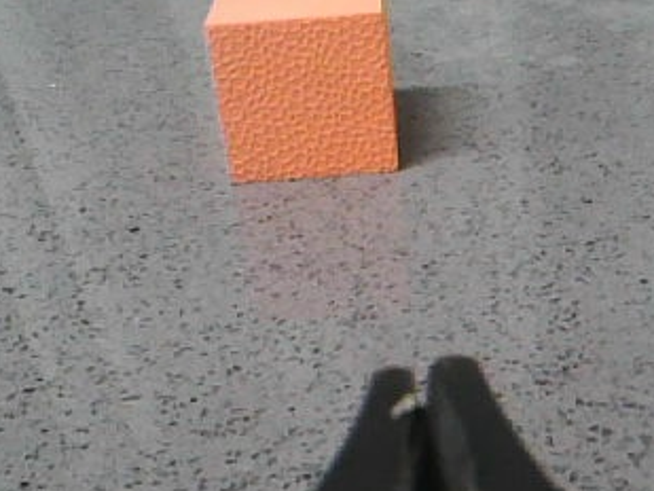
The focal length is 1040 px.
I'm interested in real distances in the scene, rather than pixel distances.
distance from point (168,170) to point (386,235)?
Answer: Around 10.0 cm
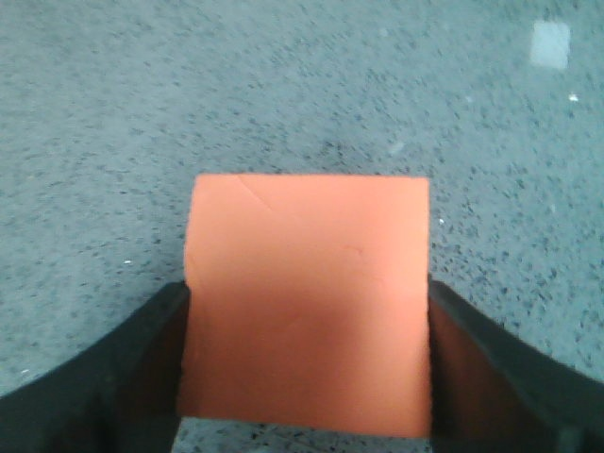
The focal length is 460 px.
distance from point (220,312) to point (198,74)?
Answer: Around 15.7 cm
